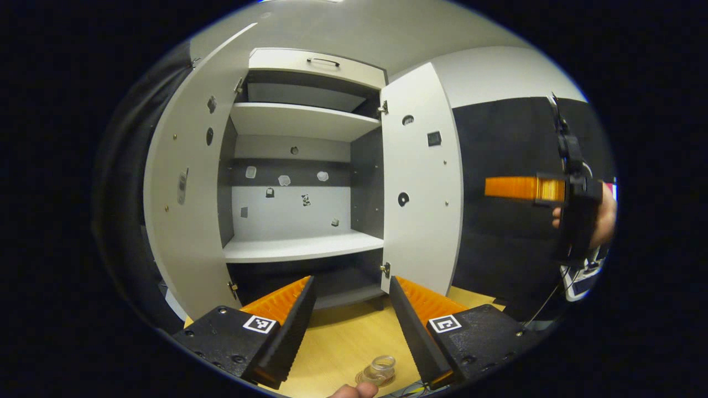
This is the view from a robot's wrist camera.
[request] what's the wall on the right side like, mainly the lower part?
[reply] Black, with a pale section above
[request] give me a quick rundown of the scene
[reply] A fisheye view shows a white cupboard with both doors open and its shelves empty, apart from small stickers or patches on the back panel and doors. Two black and orange gripper jaws with square markers reach in from the bottom, above a yellowish wood surface. Fingertips and a small clear round item are at the bottom edge, and another hand is at the right with a black and orange device.
[request] Tell me how far into the scene the spot at pixel column 382, row 317 sits, measured from the camera. (Unit: cm) Reply in plain English.
[reply] In this image, the depth of the spot at pixel column 382, row 317 is roughly 54.0 centimetres.
[request] Estimate the camera's range to the cabinet at column 301, row 121. (Unit: cm) Reply in plain English.
[reply] The distance between the lens and the cabinet at column 301, row 121 is 51.8 centimetres.
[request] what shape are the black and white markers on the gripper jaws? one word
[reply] Square
